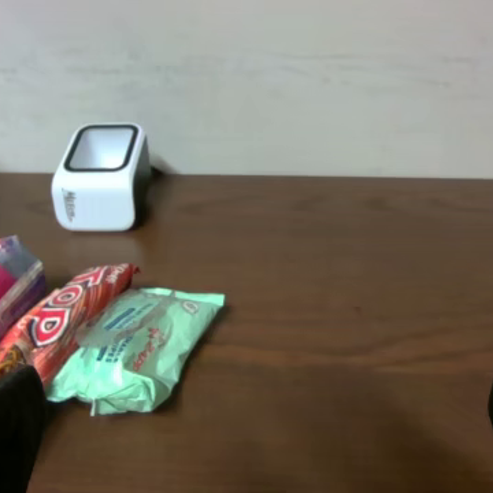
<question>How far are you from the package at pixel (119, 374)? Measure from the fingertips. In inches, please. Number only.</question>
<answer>8.0</answer>
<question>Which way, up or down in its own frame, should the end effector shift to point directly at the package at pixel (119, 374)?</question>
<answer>down</answer>
